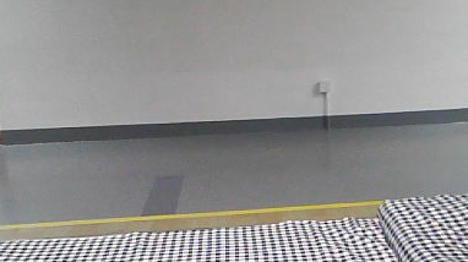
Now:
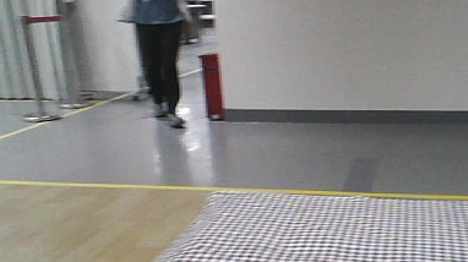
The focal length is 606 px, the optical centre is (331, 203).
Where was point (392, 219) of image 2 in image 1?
[173, 258]
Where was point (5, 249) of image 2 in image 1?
out of view
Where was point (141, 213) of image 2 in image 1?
out of view
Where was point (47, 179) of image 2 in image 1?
out of view
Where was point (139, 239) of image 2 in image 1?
out of view
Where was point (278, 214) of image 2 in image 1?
out of view
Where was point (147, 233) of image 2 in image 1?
out of view
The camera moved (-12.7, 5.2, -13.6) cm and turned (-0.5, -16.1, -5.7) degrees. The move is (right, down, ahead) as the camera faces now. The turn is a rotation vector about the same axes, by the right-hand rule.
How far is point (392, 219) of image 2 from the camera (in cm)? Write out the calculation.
Same point in image 1: (173, 258)
Lens distortion: small
With the camera's turn undone = (173, 258) rotated by (0.5, 16.1, 5.7) degrees = (342, 244)
Shift in x = 342 - 392 = -50 px
Pixels from centre = 342 - 331 = 11 px
Depth = (focal length × move right - pixels from centre × move ahead) / shift = (606 × (-12.7) - 11 × (-13.6)) / (-50) = (-7696.2 - (-149.6)) / (-50) = -7546.6 / (-50) = 150.9 cm
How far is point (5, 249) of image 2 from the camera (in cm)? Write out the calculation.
Same point in image 1: out of view, so can't triangulate
Depth by eye ≈ 267.2 cm
